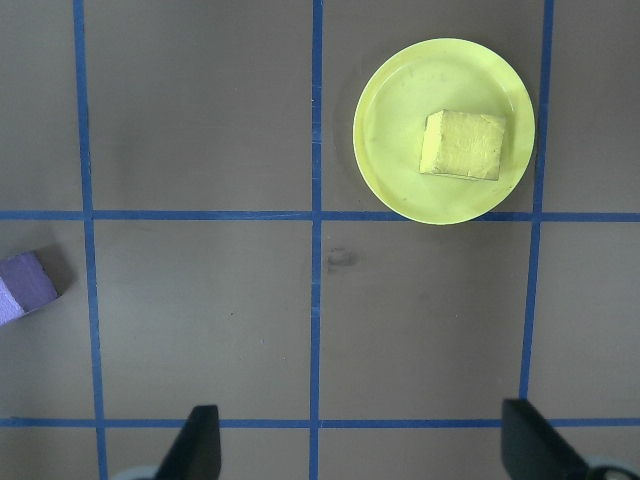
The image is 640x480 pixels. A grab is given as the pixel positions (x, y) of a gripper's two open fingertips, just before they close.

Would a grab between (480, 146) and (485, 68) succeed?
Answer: No

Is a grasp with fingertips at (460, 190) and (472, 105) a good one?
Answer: Yes

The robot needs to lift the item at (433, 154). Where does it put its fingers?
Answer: [[455, 186], [464, 107]]

